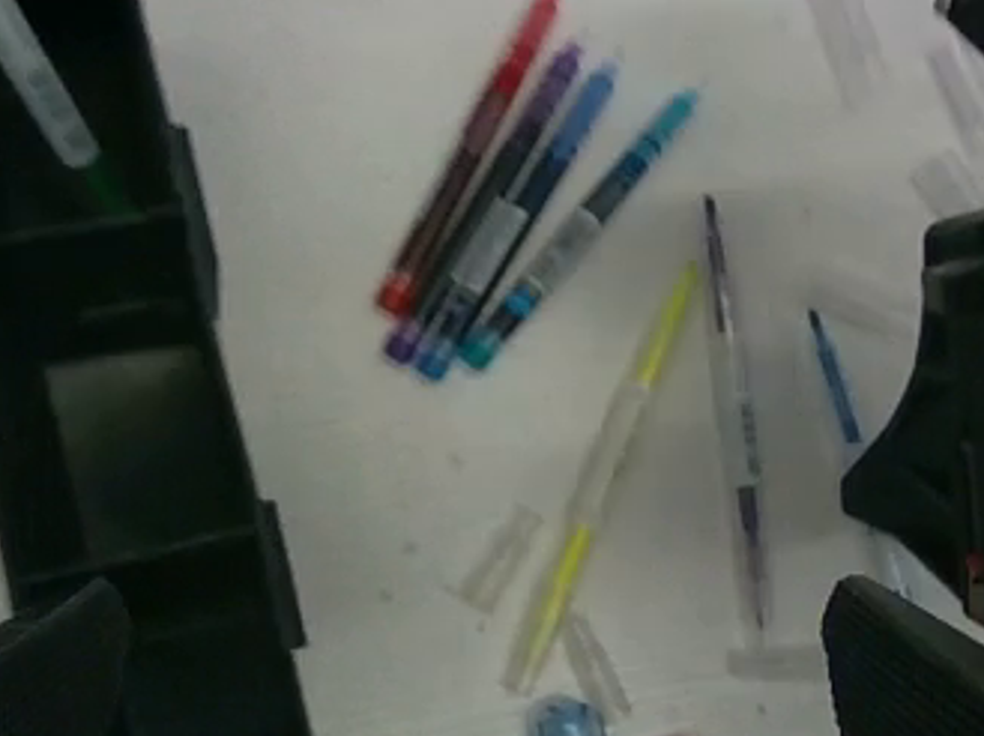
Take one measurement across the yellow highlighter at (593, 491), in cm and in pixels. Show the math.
Actual size ≈ 14.3 cm
Opposite edges: (514, 690), (685, 266)
Apparent size = √((685 − 514)² + (690 − 266)²) = 457 px
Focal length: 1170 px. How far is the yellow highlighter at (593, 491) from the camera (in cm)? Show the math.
Distance = focal length × actual size ÷ apparent size = 1170 × 14.3 ÷ 457 = 36.6 cm
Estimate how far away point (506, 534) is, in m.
0.353
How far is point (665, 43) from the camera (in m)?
0.378
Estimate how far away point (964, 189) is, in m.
0.401
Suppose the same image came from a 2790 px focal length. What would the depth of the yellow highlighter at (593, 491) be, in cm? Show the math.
Distance = focal length × actual size ÷ apparent size = 2790 × 14.3 ÷ 457 = 87.3 cm
